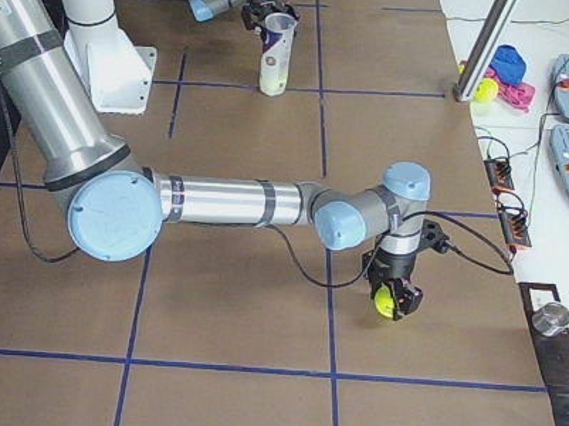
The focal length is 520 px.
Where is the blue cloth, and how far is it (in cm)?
(507, 61), 167.9 cm
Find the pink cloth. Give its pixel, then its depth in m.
(521, 95), 1.578 m
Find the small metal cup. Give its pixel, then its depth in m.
(549, 318), 1.083 m
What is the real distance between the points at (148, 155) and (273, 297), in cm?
49.3
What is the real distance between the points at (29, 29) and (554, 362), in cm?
112.0
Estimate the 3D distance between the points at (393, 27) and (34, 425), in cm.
146.8
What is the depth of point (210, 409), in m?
0.968
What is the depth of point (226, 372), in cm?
100.8
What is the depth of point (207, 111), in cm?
141.7
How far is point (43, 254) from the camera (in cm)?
115.1
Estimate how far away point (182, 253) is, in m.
1.161
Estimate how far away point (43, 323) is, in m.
1.067
